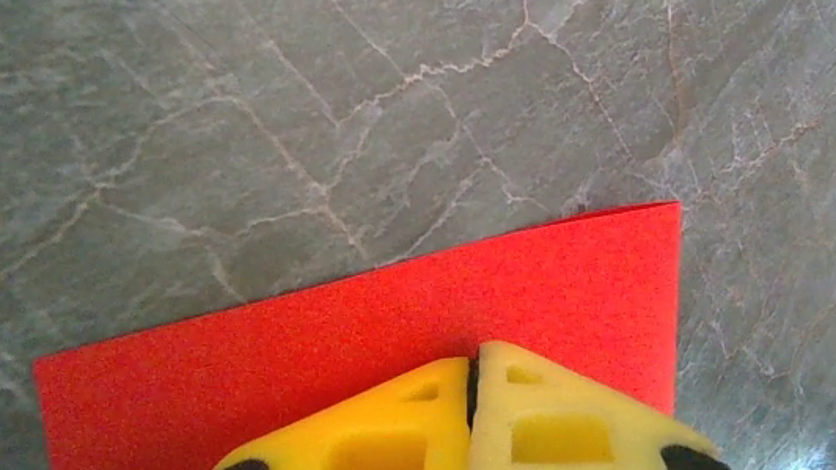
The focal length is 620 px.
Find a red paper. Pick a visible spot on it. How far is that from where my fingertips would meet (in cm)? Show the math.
Where the fingertips would meet: pixel (482, 379), depth ≈ 9.4 cm
Red paper: pixel (145, 409), depth ≈ 6.7 cm
Forward = object depth - fingertip depth = 6.7 - 9.4 = -2.7 cm
Right of the fingertips ≈ -3.7 cm
Down from the fingertips ≈ -0.6 cm
Distance = √(forward² + right² + down²) = √((-2.7)² + (-3.7)² + (-0.6)²) = 4.6 cm
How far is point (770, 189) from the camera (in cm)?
14.0
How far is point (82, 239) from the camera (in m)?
0.06
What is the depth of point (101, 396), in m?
0.06
